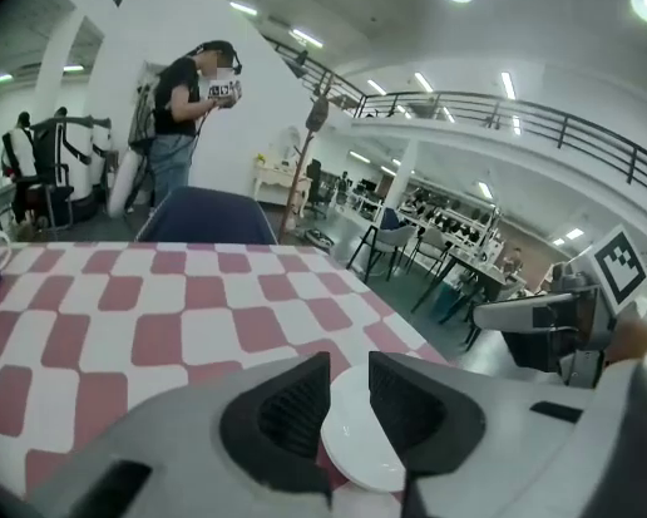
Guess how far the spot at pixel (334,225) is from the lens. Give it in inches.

Looks like 158.7 in.

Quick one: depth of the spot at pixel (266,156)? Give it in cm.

I'd say 311.4 cm.

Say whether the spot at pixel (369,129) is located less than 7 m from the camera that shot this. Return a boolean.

true

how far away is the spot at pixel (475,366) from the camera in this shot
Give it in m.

1.271 m.

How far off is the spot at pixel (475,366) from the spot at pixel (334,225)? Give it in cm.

Just about 346.5 cm.

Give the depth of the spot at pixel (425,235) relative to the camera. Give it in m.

2.783 m, roughly.

